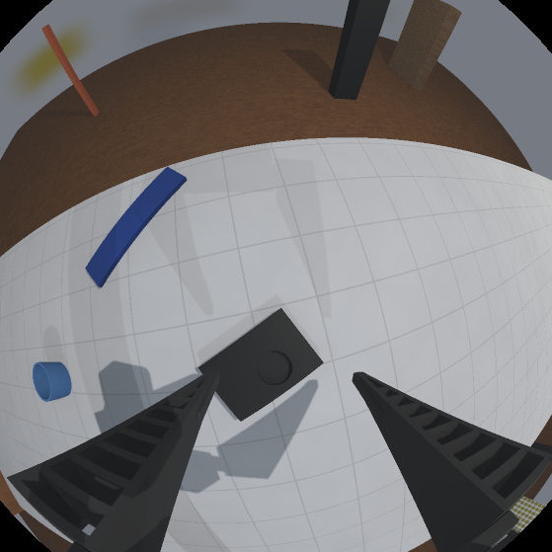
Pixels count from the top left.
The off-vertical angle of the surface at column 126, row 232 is 89 degrees.
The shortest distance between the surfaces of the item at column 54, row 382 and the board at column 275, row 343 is 5.5 inches.
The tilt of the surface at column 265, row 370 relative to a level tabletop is 1 degree.
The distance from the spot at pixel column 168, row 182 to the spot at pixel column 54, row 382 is 8.0 inches.
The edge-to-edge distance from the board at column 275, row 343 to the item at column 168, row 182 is 4.2 inches.
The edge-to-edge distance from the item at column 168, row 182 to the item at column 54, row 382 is 3.6 inches.
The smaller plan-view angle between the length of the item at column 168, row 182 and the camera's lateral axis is 54 degrees.
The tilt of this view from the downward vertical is 14 degrees.
